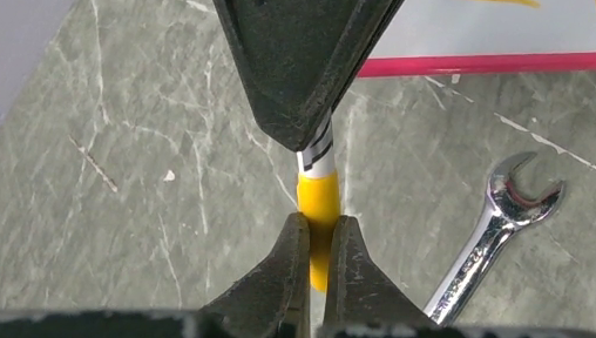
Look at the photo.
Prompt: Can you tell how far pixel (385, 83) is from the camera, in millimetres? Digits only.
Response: 365

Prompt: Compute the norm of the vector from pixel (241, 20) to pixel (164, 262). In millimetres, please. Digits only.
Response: 358

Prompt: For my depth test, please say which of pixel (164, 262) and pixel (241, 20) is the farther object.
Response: pixel (164, 262)

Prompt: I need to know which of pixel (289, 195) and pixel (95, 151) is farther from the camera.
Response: pixel (95, 151)

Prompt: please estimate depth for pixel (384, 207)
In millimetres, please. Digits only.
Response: 345

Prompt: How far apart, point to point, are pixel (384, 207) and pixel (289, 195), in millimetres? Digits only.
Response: 78

